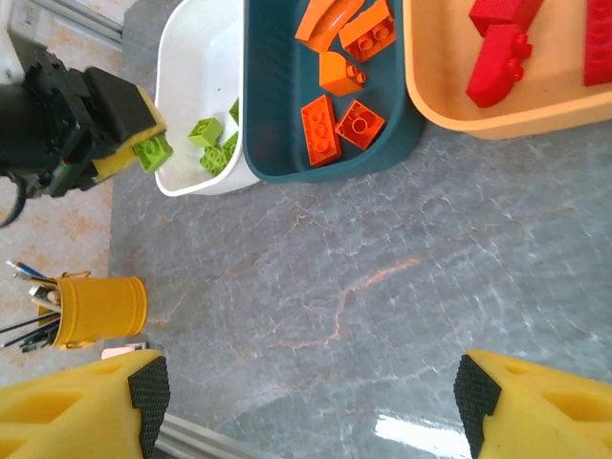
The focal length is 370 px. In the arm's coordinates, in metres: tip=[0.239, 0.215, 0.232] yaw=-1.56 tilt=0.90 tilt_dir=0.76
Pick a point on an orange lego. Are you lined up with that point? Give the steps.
Orange lego: at (366, 35)
Where the gripper would land if lowered vertically: (514, 313)
Error right in the image ~ -0.090 m
Error up in the image ~ 0.237 m
Image right, in the arm's axes = (cos(yaw), sin(yaw)) = (cos(-1.56), sin(-1.56)) = (0.011, -1.000)
Image up, in the arm's axes = (-sin(yaw), cos(yaw)) = (1.000, 0.011)
Move = error right * image right + error up * image up = -0.090 * (0.011, -1.000) + 0.237 * (1.000, 0.011) = (0.236, 0.093) m
New position = tip + move = (0.239, 0.215) + (0.236, 0.093) = (0.475, 0.308) m
Length of the move = sqrt(0.236**2 + 0.093**2) = 0.254 m
Lined up (within 0.02 m)? 0.254 >= 0.02, so no
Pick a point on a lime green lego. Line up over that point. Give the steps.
Lime green lego: at (154, 150)
Where the gripper would land if lowered vertically: (514, 313)
Error right in the image ~ -0.232 m
Error up in the image ~ 0.134 m
Image right, in the arm's axes = (cos(yaw), sin(yaw)) = (cos(-1.56), sin(-1.56)) = (0.011, -1.000)
Image up, in the arm's axes = (-sin(yaw), cos(yaw)) = (1.000, 0.011)
Move = error right * image right + error up * image up = -0.232 * (0.011, -1.000) + 0.134 * (1.000, 0.011) = (0.131, 0.233) m
New position = tip + move = (0.239, 0.215) + (0.131, 0.233) = (0.370, 0.448) m
Length of the move = sqrt(0.131**2 + 0.233**2) = 0.267 m
Lined up before moving (within 0.02 m)? 0.267 >= 0.02, so no
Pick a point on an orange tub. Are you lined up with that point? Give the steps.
Orange tub: at (545, 85)
Where the gripper would land if lowered vertically: (514, 313)
Error right in the image ~ 0.034 m
Error up in the image ~ 0.156 m
Image right, in the arm's axes = (cos(yaw), sin(yaw)) = (cos(-1.56), sin(-1.56)) = (0.011, -1.000)
Image up, in the arm's axes = (-sin(yaw), cos(yaw)) = (1.000, 0.011)
Move = error right * image right + error up * image up = 0.034 * (0.011, -1.000) + 0.156 * (1.000, 0.011) = (0.156, -0.032) m
New position = tip + move = (0.239, 0.215) + (0.156, -0.032) = (0.395, 0.183) m
Length of the move = sqrt(0.156**2 + (-0.032)**2) = 0.159 m
Lined up (within 0.02 m)? 0.159 >= 0.02, so no
